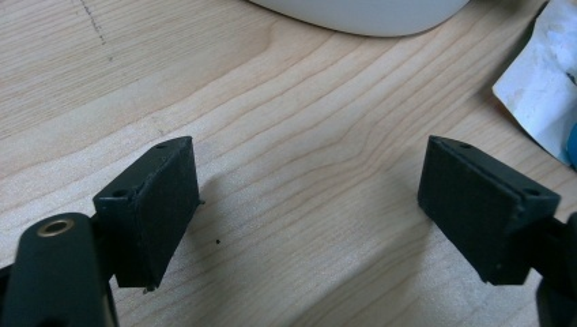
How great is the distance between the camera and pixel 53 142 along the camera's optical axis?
0.364 ft

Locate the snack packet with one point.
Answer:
(545, 89)

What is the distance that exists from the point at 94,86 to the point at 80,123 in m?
0.018

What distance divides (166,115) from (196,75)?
2.2 cm

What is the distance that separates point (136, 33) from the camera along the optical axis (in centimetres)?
13.4

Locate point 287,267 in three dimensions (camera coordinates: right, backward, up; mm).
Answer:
(0, -93, -33)

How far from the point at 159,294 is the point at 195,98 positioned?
0.239 ft

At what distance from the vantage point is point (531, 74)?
11.9 centimetres

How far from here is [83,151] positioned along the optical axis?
10.9 centimetres

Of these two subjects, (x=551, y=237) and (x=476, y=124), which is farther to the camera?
(x=476, y=124)

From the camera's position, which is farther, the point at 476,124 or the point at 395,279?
the point at 476,124

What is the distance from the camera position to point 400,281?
9.2 centimetres

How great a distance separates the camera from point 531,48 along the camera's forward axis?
12.4cm

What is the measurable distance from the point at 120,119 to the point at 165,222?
6.3 cm

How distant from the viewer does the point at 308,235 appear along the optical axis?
0.320 feet

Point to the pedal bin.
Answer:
(361,14)

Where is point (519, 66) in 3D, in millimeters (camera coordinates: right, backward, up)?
(94, -120, 40)

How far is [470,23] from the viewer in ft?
0.456

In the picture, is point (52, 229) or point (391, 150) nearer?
point (52, 229)
